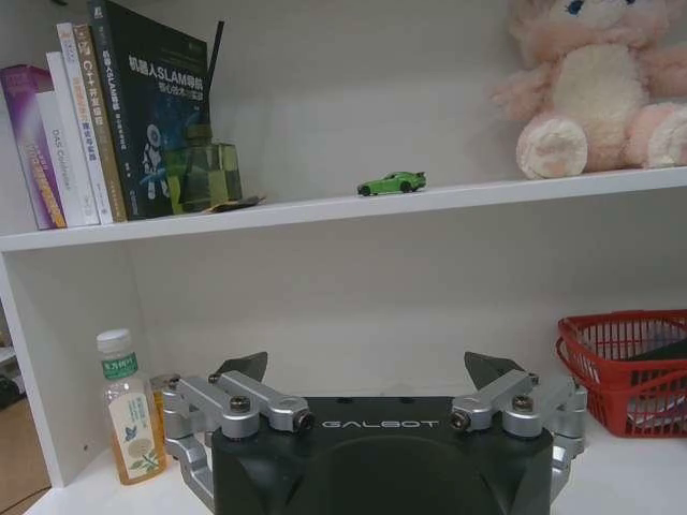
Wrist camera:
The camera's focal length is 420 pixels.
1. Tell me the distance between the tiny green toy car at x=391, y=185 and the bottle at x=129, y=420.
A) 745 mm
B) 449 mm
B
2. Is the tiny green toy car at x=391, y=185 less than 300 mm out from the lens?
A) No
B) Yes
A
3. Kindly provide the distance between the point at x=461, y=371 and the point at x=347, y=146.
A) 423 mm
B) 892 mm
A
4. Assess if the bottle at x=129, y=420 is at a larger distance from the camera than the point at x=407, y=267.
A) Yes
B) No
B
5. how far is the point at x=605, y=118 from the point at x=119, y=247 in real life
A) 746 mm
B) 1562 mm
A
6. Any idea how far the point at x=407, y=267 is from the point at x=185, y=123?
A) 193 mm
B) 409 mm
B
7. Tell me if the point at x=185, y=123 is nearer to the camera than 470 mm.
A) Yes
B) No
B
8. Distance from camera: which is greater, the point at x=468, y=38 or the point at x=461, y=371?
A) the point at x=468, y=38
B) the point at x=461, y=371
B
